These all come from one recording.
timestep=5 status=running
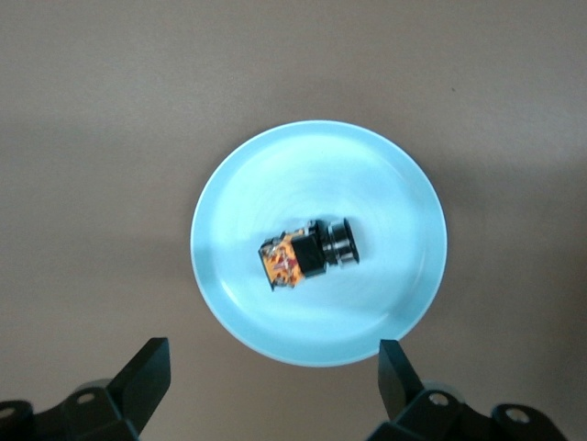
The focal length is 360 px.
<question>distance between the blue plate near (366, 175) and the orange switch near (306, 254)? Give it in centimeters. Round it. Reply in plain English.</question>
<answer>The distance is about 7 centimeters.</answer>
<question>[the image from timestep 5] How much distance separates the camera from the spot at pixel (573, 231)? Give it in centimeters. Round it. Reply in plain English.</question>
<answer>Estimated at 27 centimeters.</answer>
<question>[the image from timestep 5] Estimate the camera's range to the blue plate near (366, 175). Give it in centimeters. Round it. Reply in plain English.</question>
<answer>Maybe 25 centimeters.</answer>
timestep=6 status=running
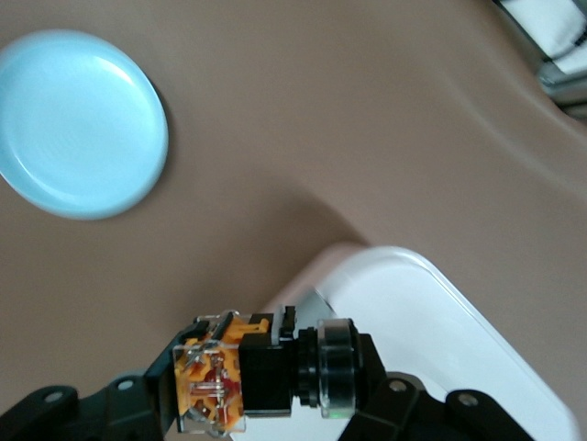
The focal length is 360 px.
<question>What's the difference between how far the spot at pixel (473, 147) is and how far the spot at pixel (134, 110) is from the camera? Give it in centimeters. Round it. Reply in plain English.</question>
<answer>6 centimeters farther.</answer>
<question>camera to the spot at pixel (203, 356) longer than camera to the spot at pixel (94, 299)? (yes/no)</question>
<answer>No.</answer>
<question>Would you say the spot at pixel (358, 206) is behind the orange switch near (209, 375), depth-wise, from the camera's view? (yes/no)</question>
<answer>Yes.</answer>
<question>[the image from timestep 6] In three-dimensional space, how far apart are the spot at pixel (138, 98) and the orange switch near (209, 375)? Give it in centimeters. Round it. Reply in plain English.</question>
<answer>Straight line: 35 centimeters.</answer>
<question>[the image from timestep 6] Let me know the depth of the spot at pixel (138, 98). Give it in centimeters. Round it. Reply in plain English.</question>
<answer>That's 38 centimeters.</answer>
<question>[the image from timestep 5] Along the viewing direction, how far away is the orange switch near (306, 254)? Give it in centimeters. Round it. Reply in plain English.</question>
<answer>That's 25 centimeters.</answer>
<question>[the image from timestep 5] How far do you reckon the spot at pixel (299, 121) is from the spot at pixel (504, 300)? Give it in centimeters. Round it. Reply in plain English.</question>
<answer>Just about 21 centimeters.</answer>
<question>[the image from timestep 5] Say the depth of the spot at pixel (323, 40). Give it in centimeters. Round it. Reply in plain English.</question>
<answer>24 centimeters or so.</answer>
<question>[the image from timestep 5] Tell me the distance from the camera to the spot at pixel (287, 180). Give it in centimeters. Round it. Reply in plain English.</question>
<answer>Maybe 26 centimeters.</answer>
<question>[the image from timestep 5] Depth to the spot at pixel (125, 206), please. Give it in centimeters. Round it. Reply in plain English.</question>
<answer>Roughly 28 centimeters from the viewpoint.</answer>
